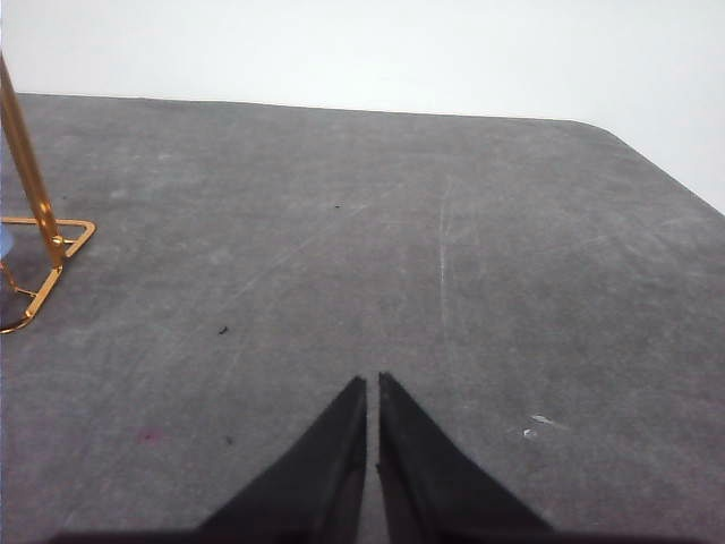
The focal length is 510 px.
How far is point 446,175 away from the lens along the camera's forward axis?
537 mm

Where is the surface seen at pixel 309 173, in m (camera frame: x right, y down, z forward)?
(-0.063, -0.097, 0.512)

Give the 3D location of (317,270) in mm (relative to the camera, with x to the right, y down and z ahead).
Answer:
(-39, 0, 369)

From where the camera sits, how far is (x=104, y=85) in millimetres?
656

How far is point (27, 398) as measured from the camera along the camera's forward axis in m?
0.254

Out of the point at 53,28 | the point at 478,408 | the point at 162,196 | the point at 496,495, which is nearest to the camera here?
the point at 496,495

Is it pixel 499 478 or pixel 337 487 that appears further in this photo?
pixel 499 478

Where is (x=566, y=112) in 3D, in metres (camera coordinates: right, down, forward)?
(0.268, -0.217, 0.709)

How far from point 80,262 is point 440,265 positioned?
0.832ft

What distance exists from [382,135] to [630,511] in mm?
494

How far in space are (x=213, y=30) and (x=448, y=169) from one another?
0.340 meters

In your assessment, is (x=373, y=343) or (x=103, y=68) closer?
(x=373, y=343)

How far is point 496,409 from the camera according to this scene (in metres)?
0.272

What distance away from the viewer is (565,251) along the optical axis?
419 mm

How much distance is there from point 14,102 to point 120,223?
0.135 metres

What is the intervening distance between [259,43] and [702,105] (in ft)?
1.981

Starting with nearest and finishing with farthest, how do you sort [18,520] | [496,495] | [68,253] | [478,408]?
[496,495] → [18,520] → [478,408] → [68,253]

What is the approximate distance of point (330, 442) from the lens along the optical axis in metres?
0.089

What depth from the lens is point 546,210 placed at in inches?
18.99

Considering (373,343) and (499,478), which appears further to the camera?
(373,343)

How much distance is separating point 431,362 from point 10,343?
9.24 inches

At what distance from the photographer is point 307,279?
1.177ft

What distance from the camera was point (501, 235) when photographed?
0.434 meters
